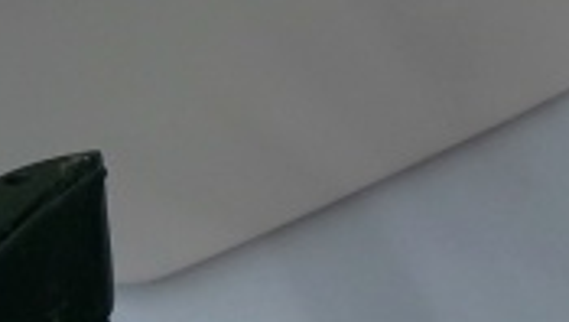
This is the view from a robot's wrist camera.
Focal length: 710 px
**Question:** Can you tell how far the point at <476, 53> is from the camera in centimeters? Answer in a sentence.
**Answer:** The photo places the point at <476, 53> at a depth of 22.9 cm.

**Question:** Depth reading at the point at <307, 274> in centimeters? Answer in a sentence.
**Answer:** From the look of it, the point at <307, 274> is 25.8 cm from the camera.

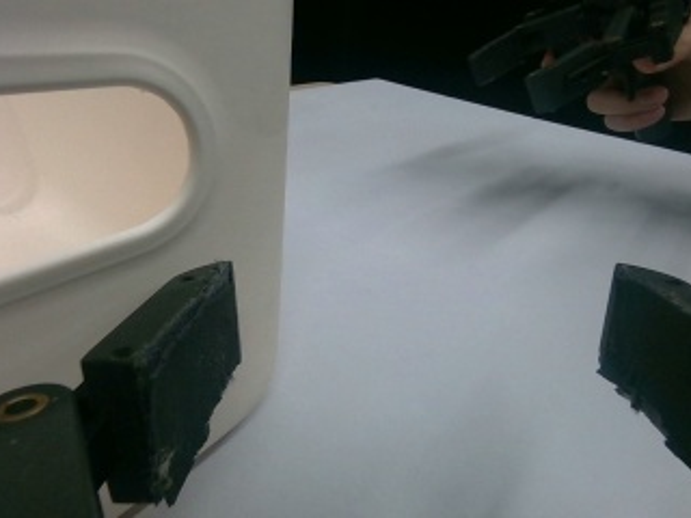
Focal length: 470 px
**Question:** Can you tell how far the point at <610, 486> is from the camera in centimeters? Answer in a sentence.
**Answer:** The photo places the point at <610, 486> at a depth of 15.0 cm.

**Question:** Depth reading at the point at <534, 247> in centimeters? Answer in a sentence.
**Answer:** From the look of it, the point at <534, 247> is 28.9 cm from the camera.

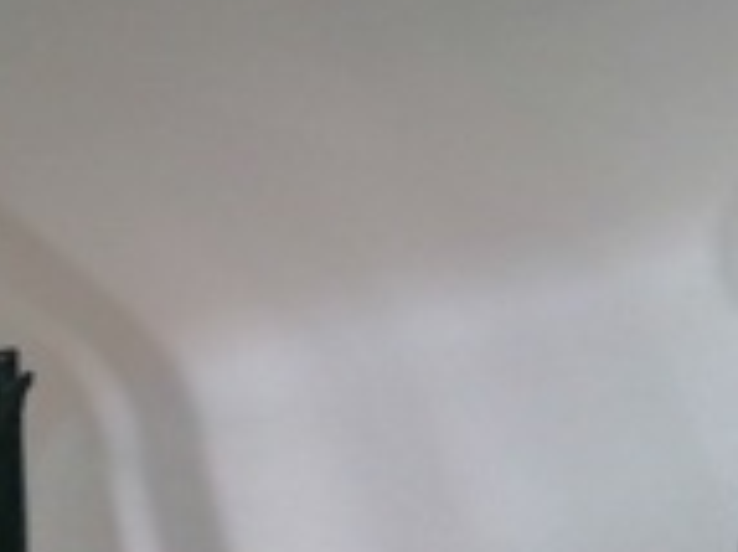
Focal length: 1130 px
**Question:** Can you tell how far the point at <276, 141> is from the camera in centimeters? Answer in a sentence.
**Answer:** The photo places the point at <276, 141> at a depth of 24.4 cm.

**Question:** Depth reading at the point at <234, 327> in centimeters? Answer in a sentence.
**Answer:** From the look of it, the point at <234, 327> is 28.9 cm from the camera.

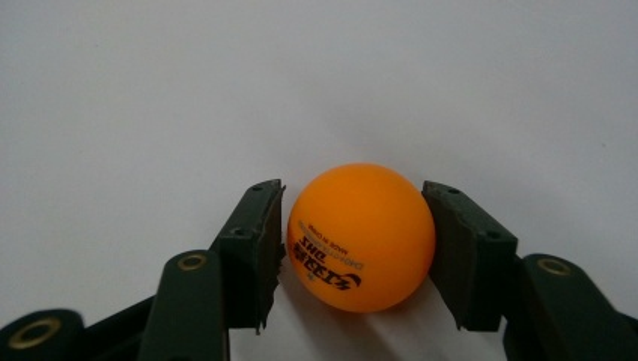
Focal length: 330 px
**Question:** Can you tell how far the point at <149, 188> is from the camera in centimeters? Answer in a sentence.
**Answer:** The photo places the point at <149, 188> at a depth of 12.2 cm.

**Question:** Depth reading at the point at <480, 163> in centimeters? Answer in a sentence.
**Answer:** From the look of it, the point at <480, 163> is 12.0 cm from the camera.

